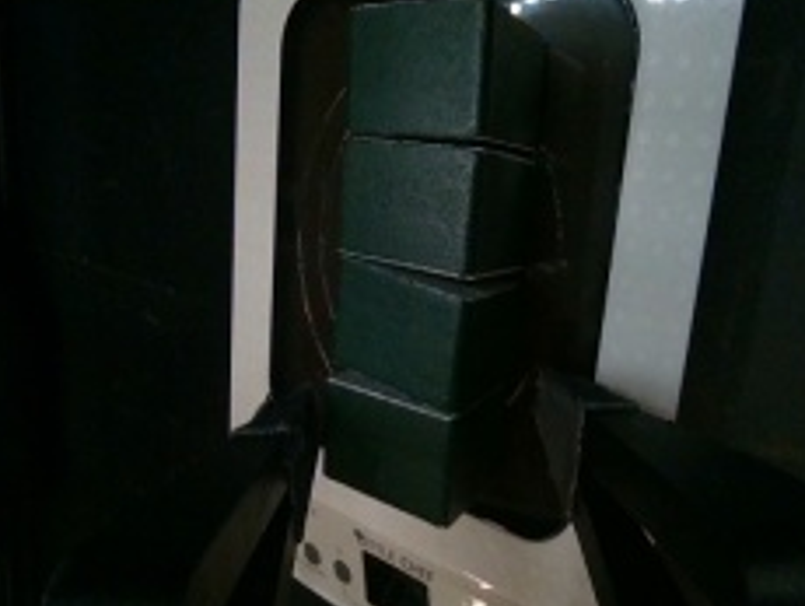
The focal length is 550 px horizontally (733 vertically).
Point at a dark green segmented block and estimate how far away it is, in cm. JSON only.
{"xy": [446, 68], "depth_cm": 12.3}
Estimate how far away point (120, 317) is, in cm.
30.4
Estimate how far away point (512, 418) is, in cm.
15.6
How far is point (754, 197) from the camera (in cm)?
14.1
